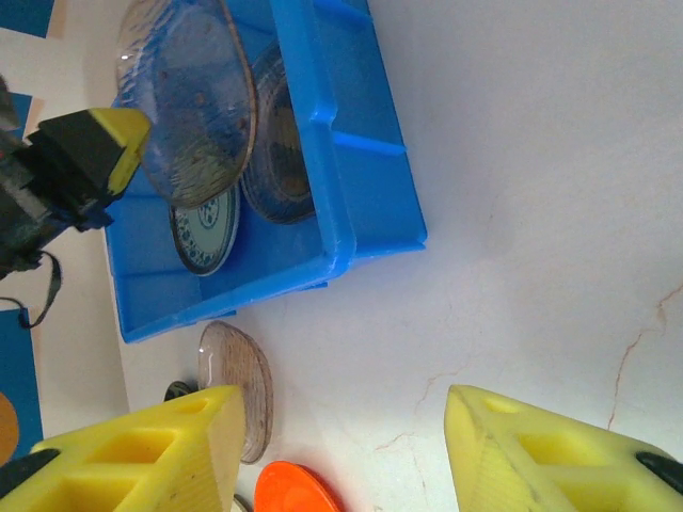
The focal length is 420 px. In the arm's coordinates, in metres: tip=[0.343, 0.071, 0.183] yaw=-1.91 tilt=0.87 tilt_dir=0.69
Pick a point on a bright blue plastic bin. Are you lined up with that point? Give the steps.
Bright blue plastic bin: pixel (368, 216)
Where the gripper would land if lowered straight down: (583, 309)
Error right in the image: about -0.092 m
Error up in the image: about 0.047 m
Image right, in the arm's axes = (cos(yaw), sin(yaw)) = (cos(-1.91), sin(-1.91)) = (-0.333, -0.943)
Image up, in the arm's axes = (-sin(yaw), cos(yaw)) = (0.943, -0.333)
Move = error right * image right + error up * image up = -0.092 * (-0.333, -0.943) + 0.047 * (0.943, -0.333) = (0.075, 0.071) m
Goal = tip + move = (0.343, 0.071) + (0.075, 0.071) = (0.418, 0.142) m
Length of the move = sqrt(0.075^2 + 0.071^2) = 0.103 m
Lined up (within 0.02 m)? 0.103 >= 0.02, so no
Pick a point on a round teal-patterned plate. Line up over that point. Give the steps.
Round teal-patterned plate: pixel (205, 232)
Where the gripper would land if lowered straight down: (583, 309)
Error right in the image: about -0.371 m
Error up in the image: about 0.038 m
Image right, in the arm's axes = (cos(yaw), sin(yaw)) = (cos(-1.91), sin(-1.91)) = (-0.333, -0.943)
Image up, in the arm's axes = (-sin(yaw), cos(yaw)) = (0.943, -0.333)
Move = error right * image right + error up * image up = -0.371 * (-0.333, -0.943) + 0.038 * (0.943, -0.333) = (0.159, 0.337) m
Goal = tip + move = (0.343, 0.071) + (0.159, 0.337) = (0.502, 0.408) m
Length of the move = sqrt(0.159^2 + 0.337^2) = 0.373 m
Lined up already (within 0.02 m)? 0.373 >= 0.02, so no
